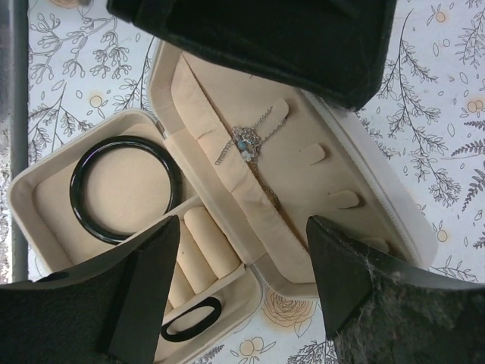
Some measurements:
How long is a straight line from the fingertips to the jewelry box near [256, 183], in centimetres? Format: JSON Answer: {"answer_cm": 2.5}
